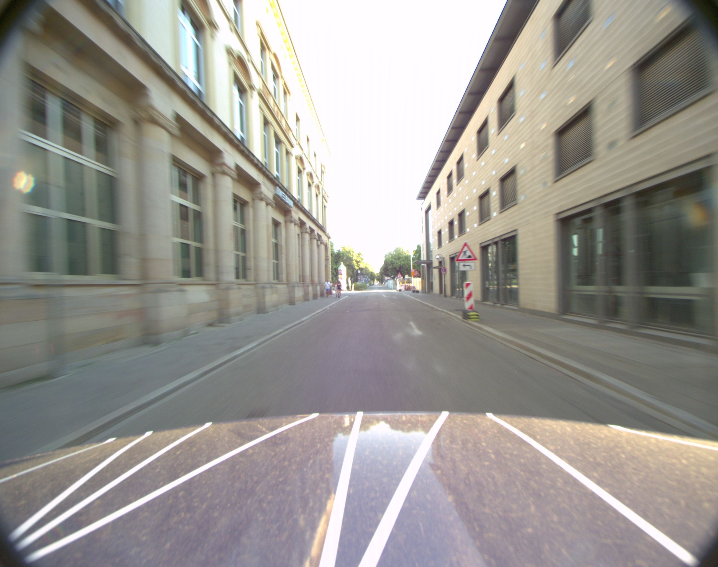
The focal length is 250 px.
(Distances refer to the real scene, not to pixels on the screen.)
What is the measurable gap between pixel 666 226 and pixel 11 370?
577 inches

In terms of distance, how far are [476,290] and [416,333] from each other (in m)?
8.41

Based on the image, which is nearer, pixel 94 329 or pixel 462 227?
pixel 94 329

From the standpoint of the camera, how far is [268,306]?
12523mm

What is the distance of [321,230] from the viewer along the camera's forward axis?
25431 millimetres

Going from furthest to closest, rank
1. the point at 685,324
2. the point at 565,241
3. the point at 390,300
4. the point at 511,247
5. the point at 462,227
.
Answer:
the point at 390,300
the point at 462,227
the point at 511,247
the point at 565,241
the point at 685,324

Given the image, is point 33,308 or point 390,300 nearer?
point 33,308

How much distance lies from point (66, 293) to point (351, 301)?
17318 mm

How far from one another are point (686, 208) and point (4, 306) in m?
13.6

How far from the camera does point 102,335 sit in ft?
17.6

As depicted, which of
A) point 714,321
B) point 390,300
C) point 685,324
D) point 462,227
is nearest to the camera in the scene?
point 714,321

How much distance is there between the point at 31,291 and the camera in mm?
4335

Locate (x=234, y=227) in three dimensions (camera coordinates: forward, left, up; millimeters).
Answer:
(11169, 5572, 2597)

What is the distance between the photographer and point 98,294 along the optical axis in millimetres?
5412

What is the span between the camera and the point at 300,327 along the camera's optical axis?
33.4 ft

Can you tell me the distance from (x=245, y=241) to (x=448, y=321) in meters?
9.90

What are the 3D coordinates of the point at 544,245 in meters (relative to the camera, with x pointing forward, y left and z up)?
(8.57, -6.25, 1.39)

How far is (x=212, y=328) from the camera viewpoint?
8828mm

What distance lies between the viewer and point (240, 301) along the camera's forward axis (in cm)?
999

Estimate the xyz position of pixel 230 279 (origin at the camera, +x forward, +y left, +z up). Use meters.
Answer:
(9.56, 4.92, 0.26)

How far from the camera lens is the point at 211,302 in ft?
29.2

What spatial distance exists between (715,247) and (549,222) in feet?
14.1
